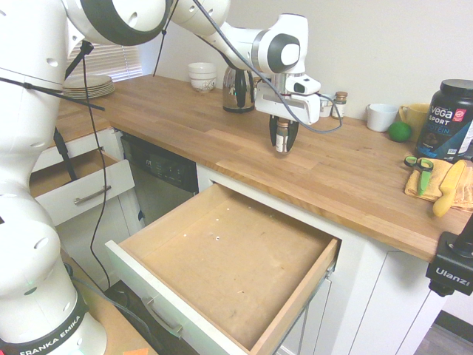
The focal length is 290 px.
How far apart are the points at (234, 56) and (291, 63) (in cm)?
13.8
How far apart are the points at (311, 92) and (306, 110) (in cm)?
5.0
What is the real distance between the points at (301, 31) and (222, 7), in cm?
27.8
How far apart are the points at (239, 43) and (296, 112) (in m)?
0.228
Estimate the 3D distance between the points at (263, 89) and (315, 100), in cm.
16.2
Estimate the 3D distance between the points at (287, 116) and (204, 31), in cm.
36.1
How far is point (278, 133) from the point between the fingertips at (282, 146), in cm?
4.2
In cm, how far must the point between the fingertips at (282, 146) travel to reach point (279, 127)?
5.8
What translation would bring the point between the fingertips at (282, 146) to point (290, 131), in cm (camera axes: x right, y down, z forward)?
1.2, -3.8, -5.3
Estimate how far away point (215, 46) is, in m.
0.657
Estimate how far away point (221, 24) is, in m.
0.500
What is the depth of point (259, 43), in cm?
64.1
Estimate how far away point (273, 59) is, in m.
0.637
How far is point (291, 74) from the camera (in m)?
0.725
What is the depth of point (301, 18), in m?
0.673
